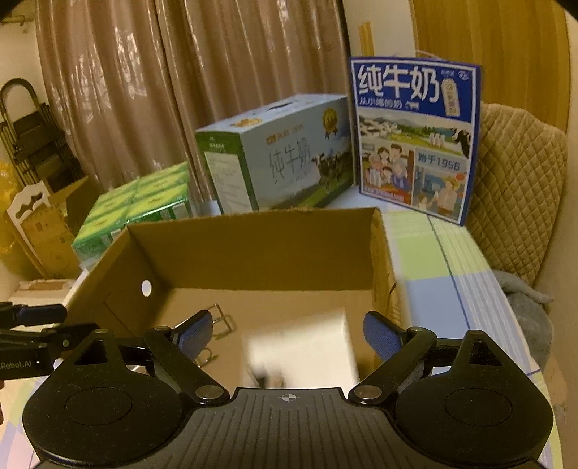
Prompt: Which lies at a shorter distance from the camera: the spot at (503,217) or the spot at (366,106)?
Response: the spot at (366,106)

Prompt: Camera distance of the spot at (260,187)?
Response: 15.1 inches

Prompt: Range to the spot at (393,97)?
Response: 14.4 inches

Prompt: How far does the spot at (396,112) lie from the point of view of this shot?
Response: 14.9 inches

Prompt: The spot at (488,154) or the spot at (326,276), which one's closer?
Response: the spot at (326,276)

